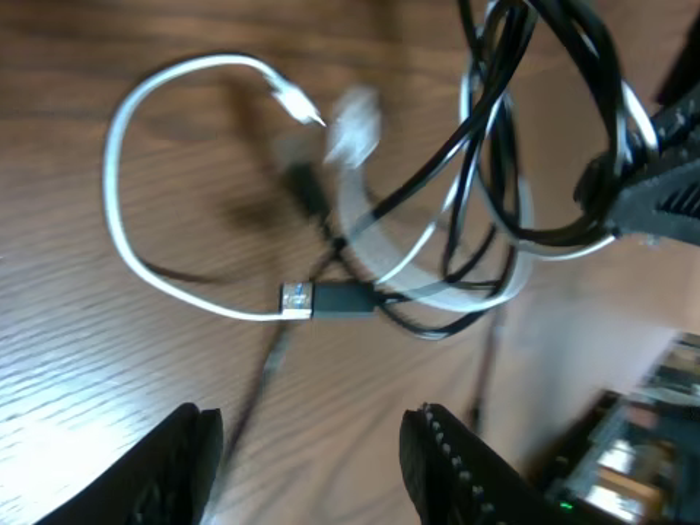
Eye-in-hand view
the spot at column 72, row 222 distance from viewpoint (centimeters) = 16.0
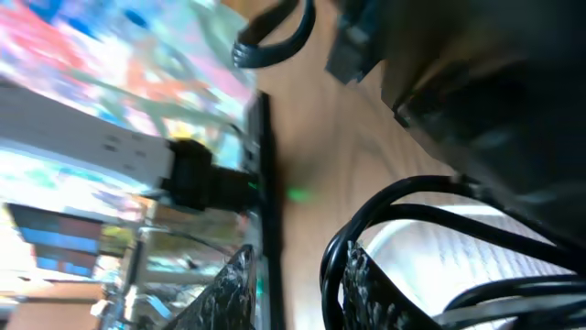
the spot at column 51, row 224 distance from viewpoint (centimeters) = 141.7
